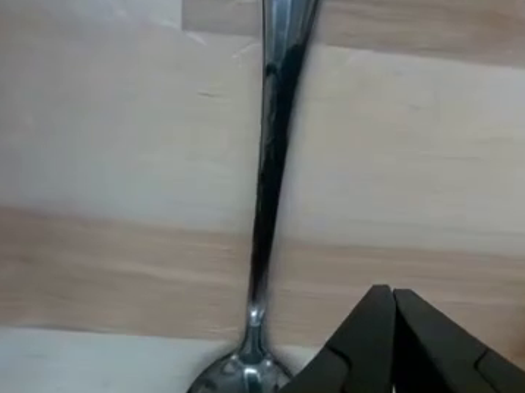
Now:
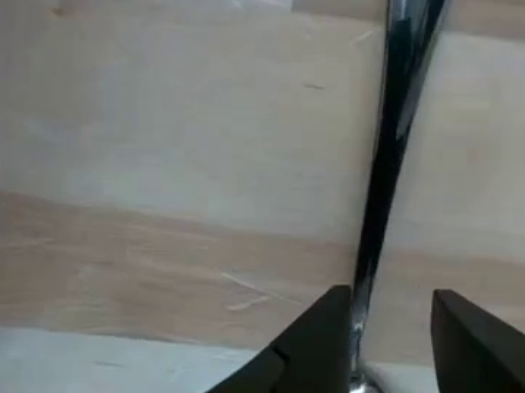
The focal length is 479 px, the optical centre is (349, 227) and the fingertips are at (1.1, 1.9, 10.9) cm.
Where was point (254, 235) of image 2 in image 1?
[163, 229]
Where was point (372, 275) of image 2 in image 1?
[267, 265]
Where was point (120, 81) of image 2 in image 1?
[35, 92]
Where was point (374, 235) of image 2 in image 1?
[265, 230]
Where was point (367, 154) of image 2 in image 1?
[255, 156]
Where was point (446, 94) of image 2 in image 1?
[322, 98]
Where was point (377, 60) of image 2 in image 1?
[258, 71]
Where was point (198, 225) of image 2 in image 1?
[115, 222]
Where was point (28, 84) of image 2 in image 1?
out of view
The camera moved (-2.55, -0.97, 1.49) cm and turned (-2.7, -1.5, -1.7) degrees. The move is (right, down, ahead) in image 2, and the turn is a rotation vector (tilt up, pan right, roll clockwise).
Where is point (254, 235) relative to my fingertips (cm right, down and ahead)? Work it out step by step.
Same point in image 1: (163, 229)
Lens distortion: small
Without the rotation = (163, 229) rotated by (2.7, 1.5, 1.7) degrees = (177, 201)
Shift in x = 177 - 254 = -77 px
Pixels from centre = 177 - 349 = -172 px
Depth = (focal length * move right - pixels from centre * move ahead) / shift = (479 * (-2.55) - (-172) * 1.49) / (-77) = (-1221.45 - (-256.28)) / (-77) = -965.17 / (-77) = 12.5 cm
Right of the camera = (x - centre x) * depth / focal length = (254 - 349) * 12.5 / 479 = -2.5 cm
Down from the camera = (y - centre y) * depth / focal length = (235 - 227) * 12.5 / 479 = 0.2 cm
From the fingertips = (right, down, depth) - fingertips = (-2.5, 0.2, 12.5) - (1.1, 1.9, 10.9) = (-3.6, -1.7, 1.6) cm
Between the fingers? no
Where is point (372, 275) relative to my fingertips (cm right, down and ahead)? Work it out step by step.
Same point in image 1: (267, 265)
Lens distortion: small
Without the rotation = (267, 265) rotated by (2.7, 1.5, 1.7) degrees = (279, 240)
Shift in x = 279 - 372 = -93 px
Pixels from centre = 279 - 349 = -70 px
Depth = (focal length * move right - pixels from centre * move ahead) / shift = (479 * (-2.55) - (-70) * 1.49) / (-93) = (-1221.45 - (-104.3)) / (-93) = -1117.15 / (-93) = 12.0 cm
Right of the camera = (x - centre x) * depth / focal length = (372 - 349) * 12.0 / 479 = 0.6 cm
Down from the camera = (y - centre y) * depth / focal length = (275 - 227) * 12.0 / 479 = 1.2 cm
From the fingertips = (right, down, depth) - fingertips = (0.6, 1.2, 12.0) - (1.1, 1.9, 10.9) = (-0.5, -0.7, 1.1) cm
Between the fingers? maybe
